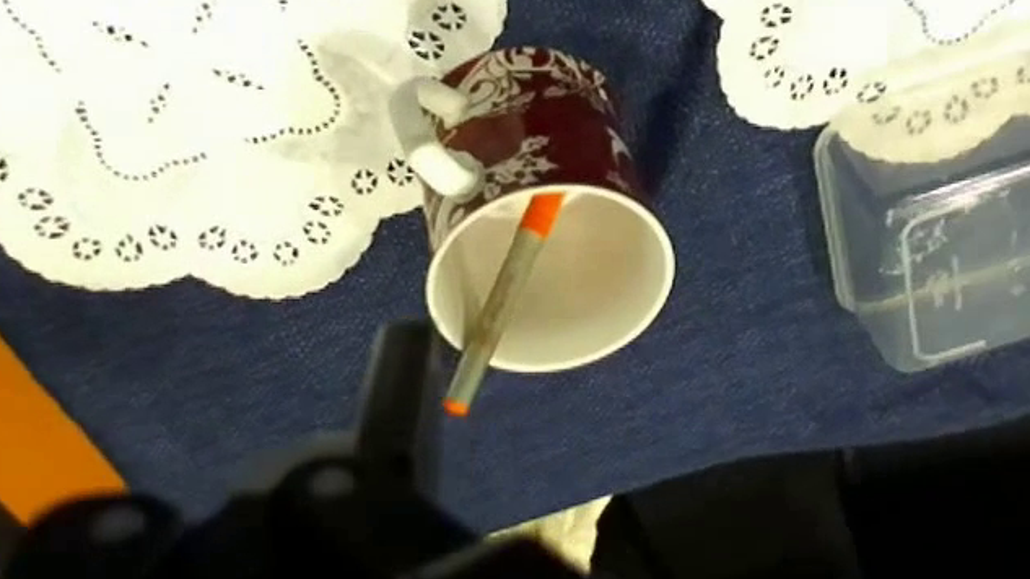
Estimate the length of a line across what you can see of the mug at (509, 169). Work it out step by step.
True size ≈ 12.5 cm
Edges: (469, 62), (582, 364)
Size in the image = √((582 − 469)² + (364 − 62)²) = 322 px
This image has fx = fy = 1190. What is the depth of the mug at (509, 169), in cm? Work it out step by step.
Distance from the camera = focal length × true size ÷ size in the image = 1190 × 12.5 ÷ 322 = 46.2 cm
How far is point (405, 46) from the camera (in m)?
0.461
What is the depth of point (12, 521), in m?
1.682
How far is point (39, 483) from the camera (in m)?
1.638
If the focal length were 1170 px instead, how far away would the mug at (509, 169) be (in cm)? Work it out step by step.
Distance from the camera = focal length × true size ÷ size in the image = 1170 × 12.5 ÷ 322 = 45.4 cm
